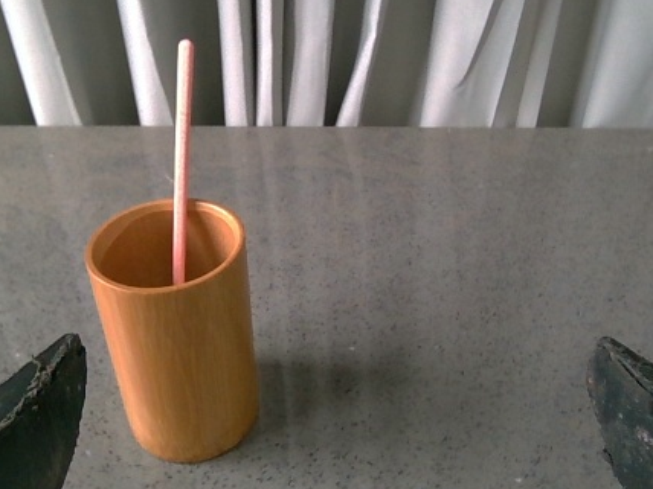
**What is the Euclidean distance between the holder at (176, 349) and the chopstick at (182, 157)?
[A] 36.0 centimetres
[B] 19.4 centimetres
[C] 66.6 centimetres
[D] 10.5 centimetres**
D

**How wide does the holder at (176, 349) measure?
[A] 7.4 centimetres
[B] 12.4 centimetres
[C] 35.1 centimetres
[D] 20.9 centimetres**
A

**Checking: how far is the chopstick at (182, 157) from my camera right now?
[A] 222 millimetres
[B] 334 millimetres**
B

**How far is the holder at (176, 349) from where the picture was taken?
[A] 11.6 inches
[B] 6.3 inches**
A

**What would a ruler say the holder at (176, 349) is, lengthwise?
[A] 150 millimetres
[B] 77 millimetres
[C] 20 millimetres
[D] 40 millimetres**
A

